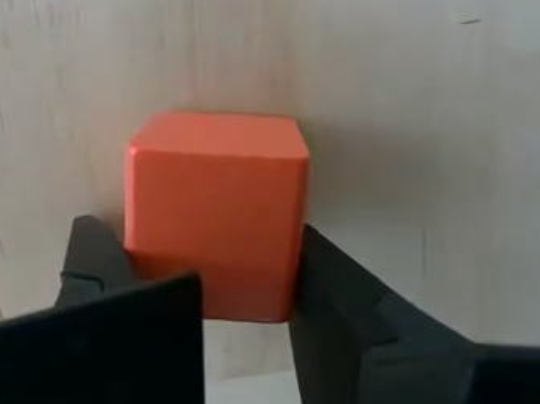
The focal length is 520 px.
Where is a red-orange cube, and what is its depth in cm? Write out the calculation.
Position in the image: (216, 165)
Endpoints: (126, 210), (302, 221)
Apparent span = √((302 − 126)² + (221 − 210)²) = 176 px
Real span ≈ 2.9 cm
Distance from the camera = focal length × real span ÷ apparent span = 520 × 2.9 ÷ 176 = 8.6 cm
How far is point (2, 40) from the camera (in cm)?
10.3
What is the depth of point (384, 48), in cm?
10.6
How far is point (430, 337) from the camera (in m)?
0.06
